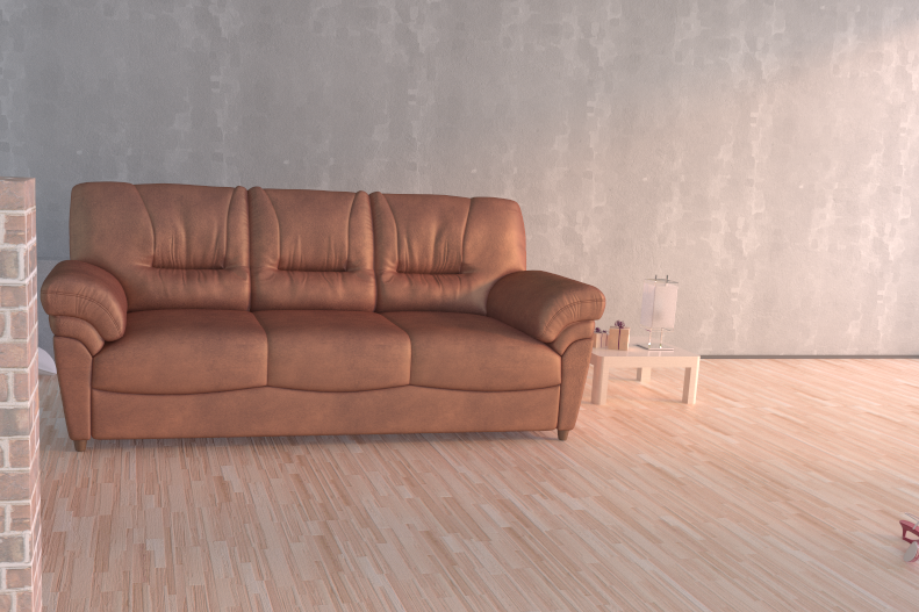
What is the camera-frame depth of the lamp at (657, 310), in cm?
521.0
